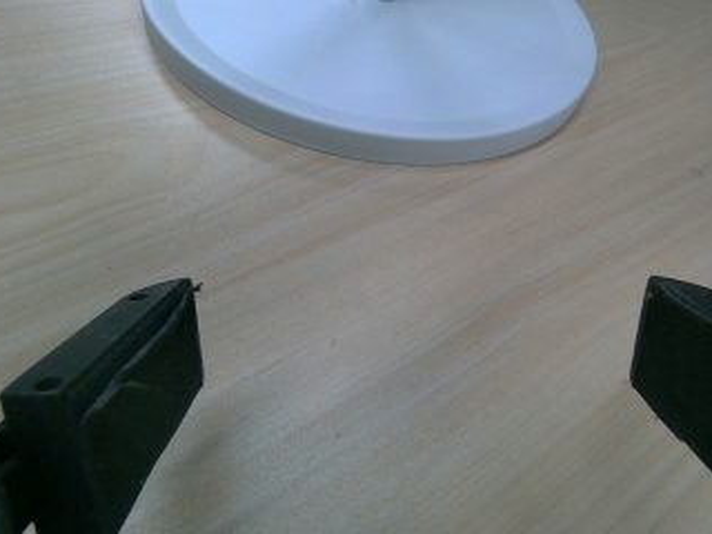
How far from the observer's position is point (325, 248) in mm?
152

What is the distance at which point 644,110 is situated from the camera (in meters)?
0.220

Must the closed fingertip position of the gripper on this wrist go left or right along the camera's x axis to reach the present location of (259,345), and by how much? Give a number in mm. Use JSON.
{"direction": "left", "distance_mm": 39}

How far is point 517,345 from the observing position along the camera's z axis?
14.1 centimetres

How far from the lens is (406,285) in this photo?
14.8 cm

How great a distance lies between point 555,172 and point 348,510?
144 mm

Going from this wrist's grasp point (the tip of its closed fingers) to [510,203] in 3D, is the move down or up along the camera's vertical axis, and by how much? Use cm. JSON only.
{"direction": "up", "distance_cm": 3.1}

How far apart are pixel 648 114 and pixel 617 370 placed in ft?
0.462

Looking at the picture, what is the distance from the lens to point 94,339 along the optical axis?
7.0cm

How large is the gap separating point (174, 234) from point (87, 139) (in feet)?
0.168

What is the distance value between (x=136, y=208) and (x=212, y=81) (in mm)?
55

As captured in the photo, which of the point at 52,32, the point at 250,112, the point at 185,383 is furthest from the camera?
the point at 52,32

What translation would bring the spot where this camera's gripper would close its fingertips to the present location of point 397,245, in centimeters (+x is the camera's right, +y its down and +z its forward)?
(0.1, -1.4, 4.3)

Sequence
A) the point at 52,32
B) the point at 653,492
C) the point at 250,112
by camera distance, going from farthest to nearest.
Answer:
the point at 52,32
the point at 250,112
the point at 653,492

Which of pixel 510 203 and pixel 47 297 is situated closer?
pixel 47 297

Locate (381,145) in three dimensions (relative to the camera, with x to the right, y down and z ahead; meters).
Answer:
(0.009, -0.043, 0.170)

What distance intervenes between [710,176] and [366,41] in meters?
0.157

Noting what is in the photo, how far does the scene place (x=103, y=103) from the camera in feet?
0.570

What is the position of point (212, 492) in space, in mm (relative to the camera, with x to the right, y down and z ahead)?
(-33, 51, 110)

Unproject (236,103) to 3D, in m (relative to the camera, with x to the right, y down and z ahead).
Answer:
(-0.042, -0.058, 0.172)

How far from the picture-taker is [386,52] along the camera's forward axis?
0.646ft

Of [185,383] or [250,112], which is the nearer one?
[185,383]

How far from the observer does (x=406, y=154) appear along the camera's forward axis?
173mm

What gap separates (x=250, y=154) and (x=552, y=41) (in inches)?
6.05

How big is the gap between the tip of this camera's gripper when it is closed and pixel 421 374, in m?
0.030

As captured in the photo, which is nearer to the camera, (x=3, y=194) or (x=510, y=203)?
(x=3, y=194)

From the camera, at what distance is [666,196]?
0.188 meters
